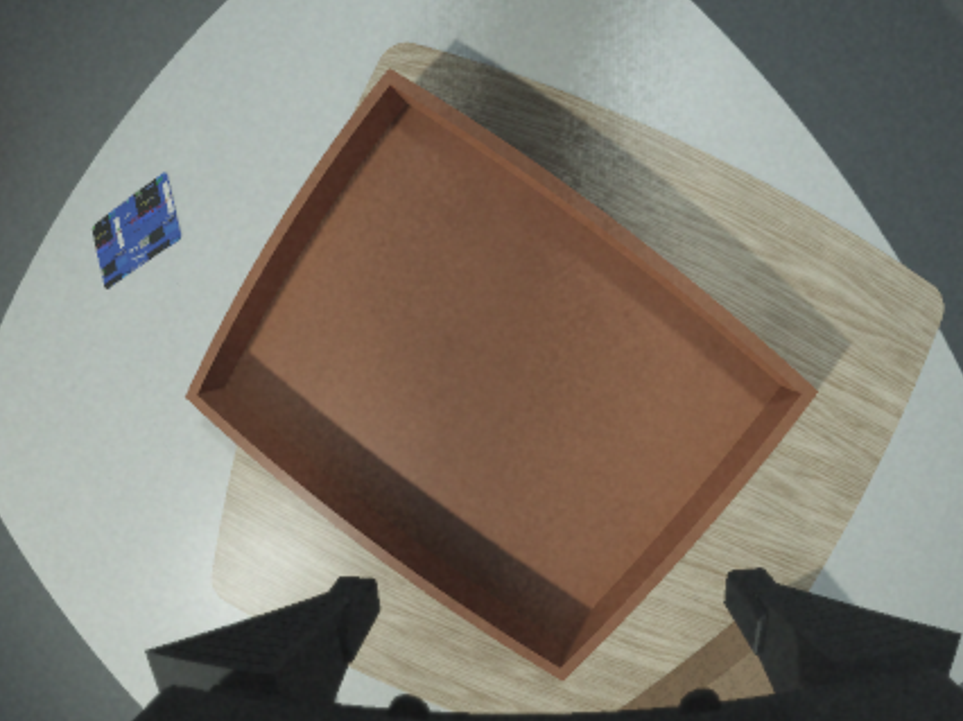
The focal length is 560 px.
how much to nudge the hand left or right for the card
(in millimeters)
Left by 292 mm.
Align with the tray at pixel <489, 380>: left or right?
Left.
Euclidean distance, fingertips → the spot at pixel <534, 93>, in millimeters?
284 mm.
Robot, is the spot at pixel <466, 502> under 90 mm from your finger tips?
No.
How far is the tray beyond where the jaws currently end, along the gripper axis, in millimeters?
216 mm.
